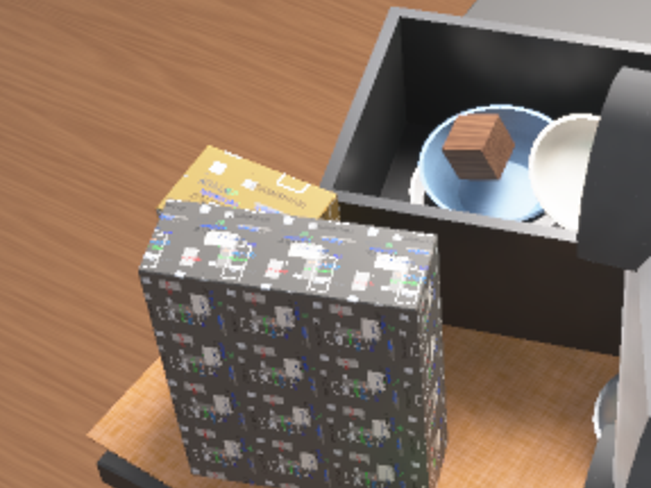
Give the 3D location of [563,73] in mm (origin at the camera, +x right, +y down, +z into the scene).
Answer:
(182, -130, 1284)

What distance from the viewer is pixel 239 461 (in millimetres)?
1154

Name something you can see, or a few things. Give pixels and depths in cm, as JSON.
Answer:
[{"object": "block", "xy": [479, 148], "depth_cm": 121.8}]

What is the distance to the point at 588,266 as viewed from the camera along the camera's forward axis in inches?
45.22

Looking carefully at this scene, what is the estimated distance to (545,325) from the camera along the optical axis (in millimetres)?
1213

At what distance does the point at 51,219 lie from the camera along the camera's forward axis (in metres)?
2.49

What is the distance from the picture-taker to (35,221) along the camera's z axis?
98.14 inches

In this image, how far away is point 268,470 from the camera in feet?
3.79

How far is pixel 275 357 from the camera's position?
3.437ft

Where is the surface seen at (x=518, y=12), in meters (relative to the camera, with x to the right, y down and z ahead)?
(0.167, -0.201, 1.460)

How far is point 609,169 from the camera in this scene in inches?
28.93
